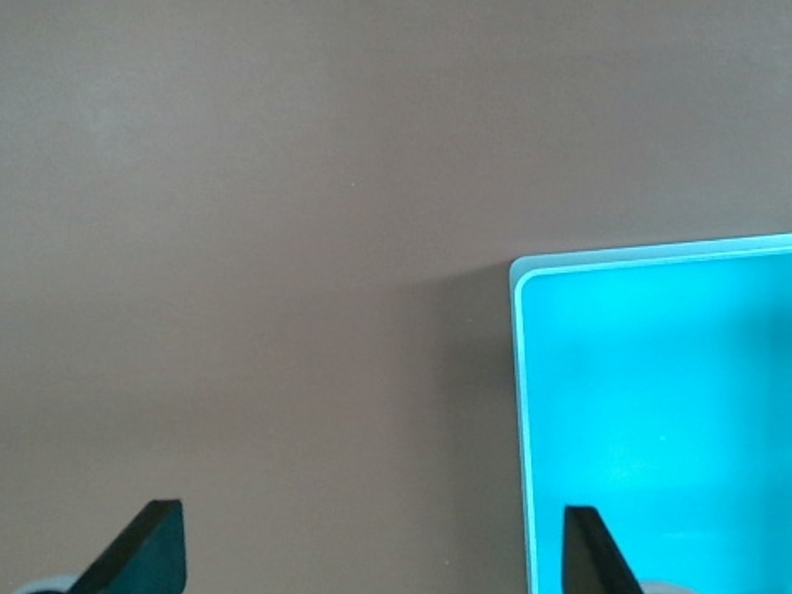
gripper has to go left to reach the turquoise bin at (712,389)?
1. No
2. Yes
1
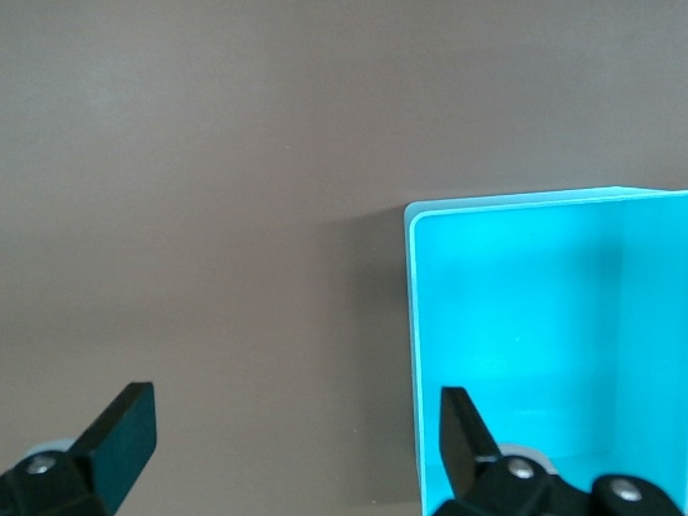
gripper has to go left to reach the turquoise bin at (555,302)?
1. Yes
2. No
2
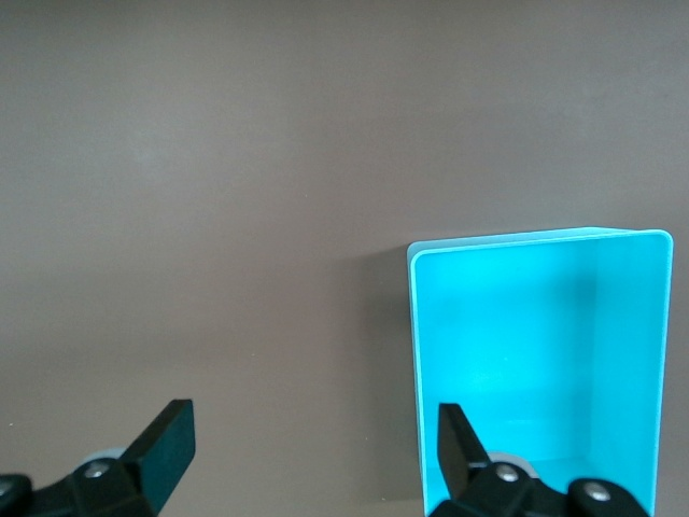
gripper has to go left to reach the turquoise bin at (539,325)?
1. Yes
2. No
2
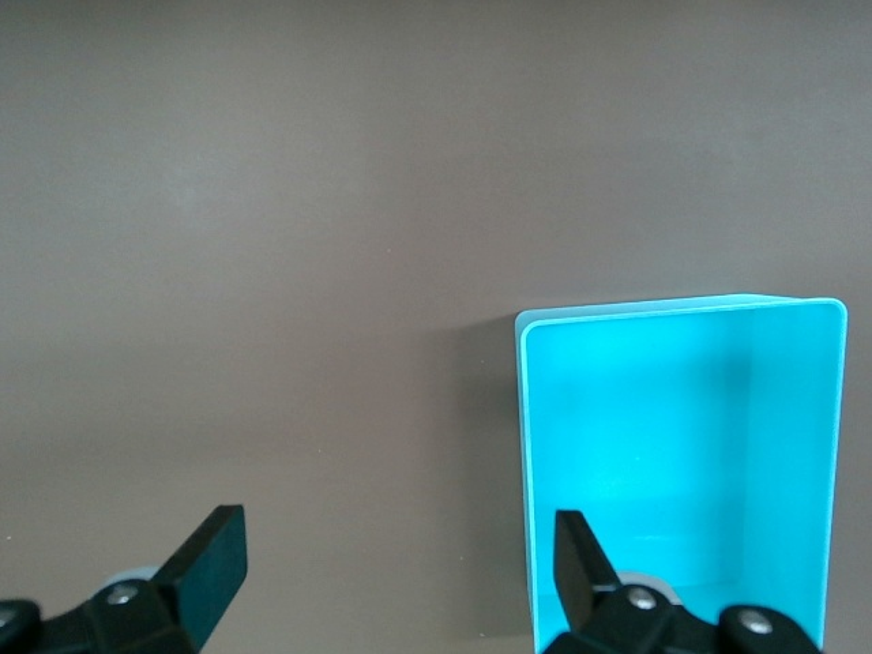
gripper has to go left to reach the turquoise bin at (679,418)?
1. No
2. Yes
1
